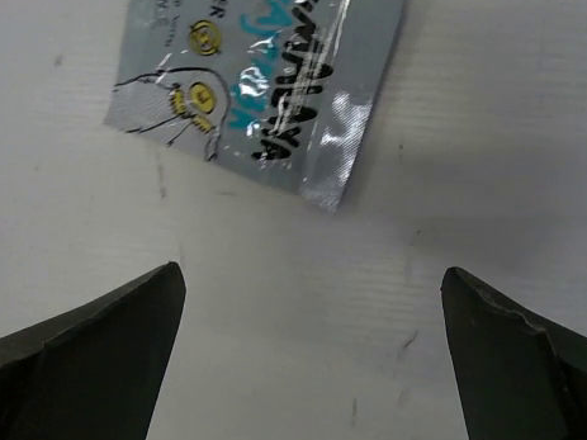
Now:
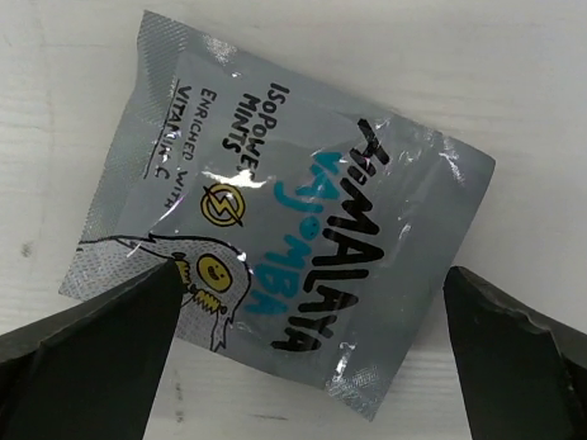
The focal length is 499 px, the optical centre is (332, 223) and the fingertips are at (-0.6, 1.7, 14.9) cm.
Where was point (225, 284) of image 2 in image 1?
[210, 106]
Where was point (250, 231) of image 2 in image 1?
[226, 58]
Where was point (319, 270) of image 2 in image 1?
[282, 88]
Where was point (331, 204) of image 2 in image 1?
[286, 30]
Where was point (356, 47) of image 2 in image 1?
out of view
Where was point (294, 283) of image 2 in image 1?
[263, 99]
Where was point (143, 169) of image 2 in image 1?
[149, 19]
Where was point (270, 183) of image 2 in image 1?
[237, 16]
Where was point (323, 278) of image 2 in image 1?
[286, 94]
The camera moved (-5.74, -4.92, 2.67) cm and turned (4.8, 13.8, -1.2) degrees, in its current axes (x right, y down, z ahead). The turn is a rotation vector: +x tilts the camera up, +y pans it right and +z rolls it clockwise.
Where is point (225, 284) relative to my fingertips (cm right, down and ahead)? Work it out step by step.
Match in image 1: (210, 106)
Lens distortion: small
Corrected for the turn = (210, 106) rotated by (-4.8, -13.8, 1.2) degrees = (78, 137)
Parallax in x = 78 - 225 = -147 px
Pixels from centre = 78 - 332 = -254 px
Depth = (focal length · move right - pixels from centre · move ahead) / parallax = (499 · (-5.74) - (-254) · 2.67) / (-147) = (-2864.26 - (-678.18)) / (-147) = -2186.08 / (-147) = 14.9 cm
Right of the camera = (x - centre x) · depth / focal length = (225 - 332) · 14.9 / 499 = -3.2 cm
Down from the camera = (y - centre y) · depth / focal length = (284 - 223) · 14.9 / 499 = 1.8 cm
From the fingertips = (right, down, depth) - fingertips = (-3.2, 1.8, 14.9) - (-0.6, 1.7, 14.9) = (-2.6, 0.1, 0.0) cm
Would the fingertips close on that exact spot? maybe
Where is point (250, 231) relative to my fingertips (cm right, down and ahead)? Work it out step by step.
Match in image 1: (226, 58)
Lens distortion: small
Corrected for the turn = (226, 58) rotated by (-4.8, -13.8, 1.2) degrees = (99, 88)
Parallax in x = 99 - 250 = -151 px
Pixels from centre = 99 - 332 = -233 px
Depth = (focal length · move right - pixels from centre · move ahead) / parallax = (499 · (-5.74) - (-233) · 2.67) / (-151) = (-2864.26 - (-622.11)) / (-151) = -2242.15 / (-151) = 14.8 cm
Right of the camera = (x - centre x) · depth / focal length = (250 - 332) · 14.8 / 499 = -2.4 cm
Down from the camera = (y - centre y) · depth / focal length = (231 - 223) · 14.8 / 499 = 0.2 cm
From the fingertips = (right, down, depth) - fingertips = (-2.4, 0.2, 14.8) - (-0.6, 1.7, 14.9) = (-1.8, -1.5, -0.1) cm
Would the fingertips close on that exact spot? maybe
